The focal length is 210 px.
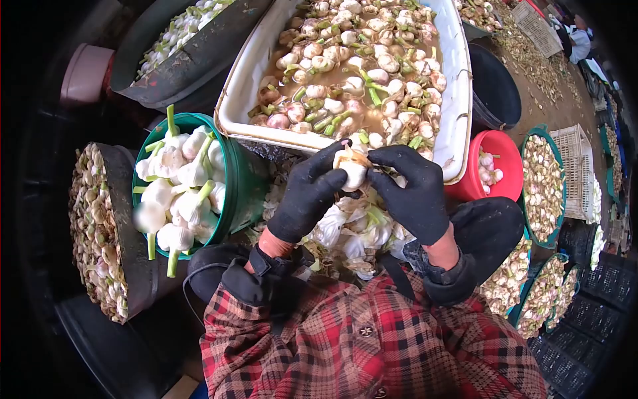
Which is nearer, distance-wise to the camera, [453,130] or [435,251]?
[435,251]

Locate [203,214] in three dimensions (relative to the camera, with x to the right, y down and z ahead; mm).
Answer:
(-235, 16, 316)

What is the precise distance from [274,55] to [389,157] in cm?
44.5

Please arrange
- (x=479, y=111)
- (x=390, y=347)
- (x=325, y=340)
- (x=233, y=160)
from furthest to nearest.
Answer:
(x=479, y=111), (x=233, y=160), (x=325, y=340), (x=390, y=347)

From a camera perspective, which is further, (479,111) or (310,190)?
(479,111)

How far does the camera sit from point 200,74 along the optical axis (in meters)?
0.320

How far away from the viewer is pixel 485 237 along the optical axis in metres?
0.295

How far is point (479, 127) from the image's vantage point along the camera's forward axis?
47.0 centimetres

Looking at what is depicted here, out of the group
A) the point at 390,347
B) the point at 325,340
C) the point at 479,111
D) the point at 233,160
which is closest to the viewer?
the point at 390,347

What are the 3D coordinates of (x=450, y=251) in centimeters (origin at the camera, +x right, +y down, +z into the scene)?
(14.7, 5.7, 22.2)

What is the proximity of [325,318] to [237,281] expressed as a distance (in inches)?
5.03

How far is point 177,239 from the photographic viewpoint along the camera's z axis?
11.19 inches

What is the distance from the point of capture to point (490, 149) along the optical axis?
56.5 centimetres

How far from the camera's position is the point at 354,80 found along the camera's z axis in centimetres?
41.1

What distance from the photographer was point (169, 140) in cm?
29.4

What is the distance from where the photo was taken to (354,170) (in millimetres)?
231

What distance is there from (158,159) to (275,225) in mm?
260

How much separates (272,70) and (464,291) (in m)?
0.604

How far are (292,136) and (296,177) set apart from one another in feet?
0.388

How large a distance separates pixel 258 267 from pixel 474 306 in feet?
1.016

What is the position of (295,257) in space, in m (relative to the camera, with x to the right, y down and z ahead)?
(-0.058, 0.078, 0.303)

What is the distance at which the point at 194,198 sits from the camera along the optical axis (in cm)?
28.8
